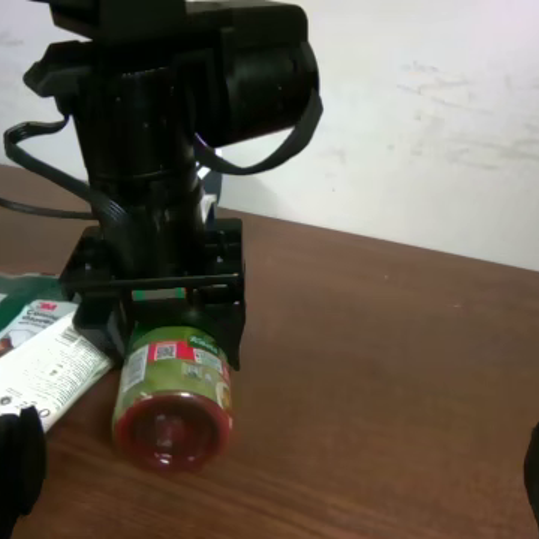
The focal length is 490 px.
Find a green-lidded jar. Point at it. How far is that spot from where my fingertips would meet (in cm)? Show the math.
Where the fingertips would meet: pixel (271, 446), depth ≈ 9.5 cm
Green-lidded jar: pixel (172, 424), depth ≈ 24.0 cm
Ahead = object depth - fingertip depth = 24.0 - 9.5 = 14.5 cm
Right of the fingertips ≈ -4.9 cm
Down from the fingertips ≈ 4.3 cm
Total distance = √(ahead² + right² + down²) = √(14.5² + (-4.9)² + 4.3²) = 15.9 cm
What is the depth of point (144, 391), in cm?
23.3
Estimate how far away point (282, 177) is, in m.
0.63
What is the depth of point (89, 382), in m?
0.32
